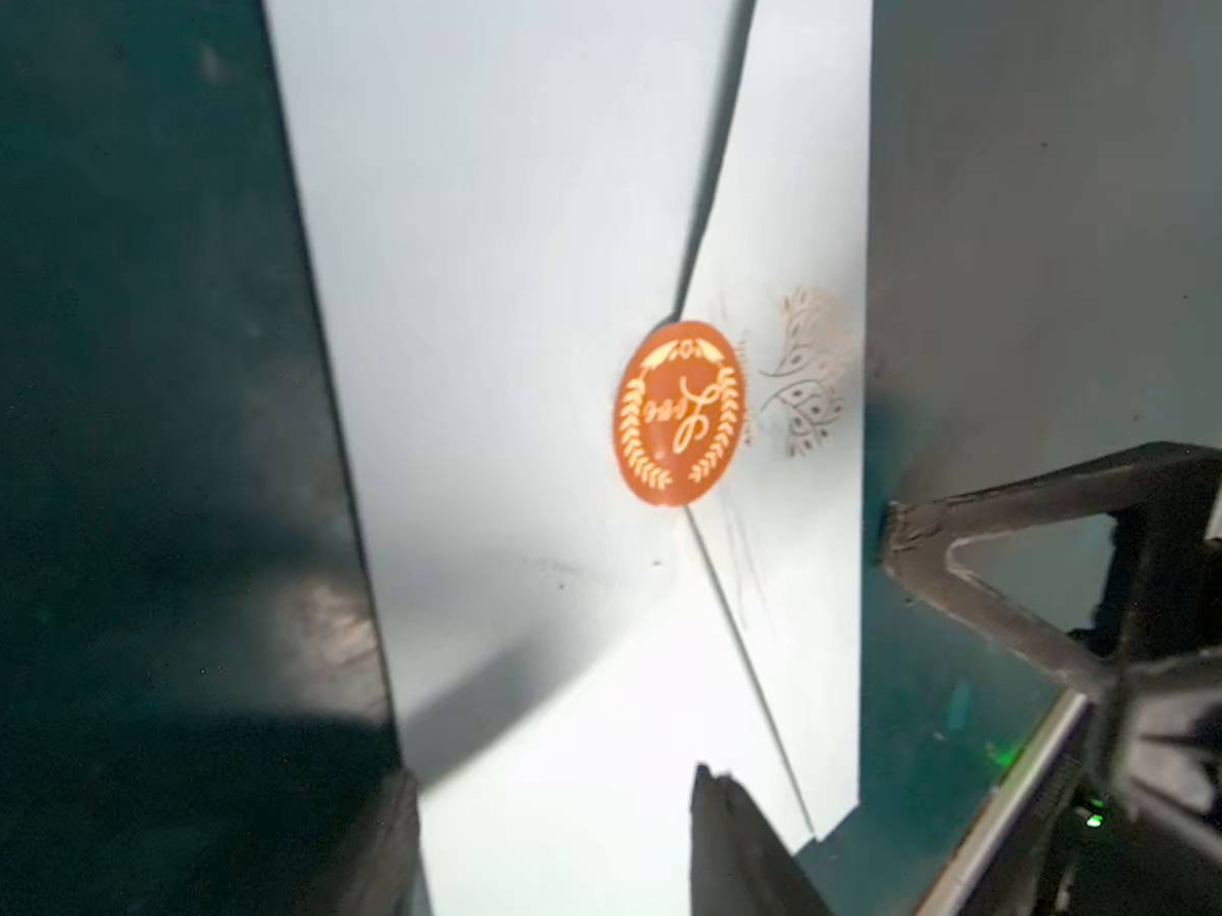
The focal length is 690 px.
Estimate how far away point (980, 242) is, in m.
0.172
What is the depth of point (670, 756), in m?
0.132
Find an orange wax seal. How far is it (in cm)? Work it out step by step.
Position in the image: (678, 409)
Edge pixels: (667, 505), (690, 321)
Size in pixels = √((690 - 667)² + (505 - 321)²) = 185 px
Physical size ≈ 3.0 cm
Depth = focal length · physical size / size in pixels = 690 · 3.0 / 185 = 11.2 cm
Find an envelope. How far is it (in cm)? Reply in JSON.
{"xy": [527, 15], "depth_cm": 8.9}
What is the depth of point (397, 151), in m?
0.082
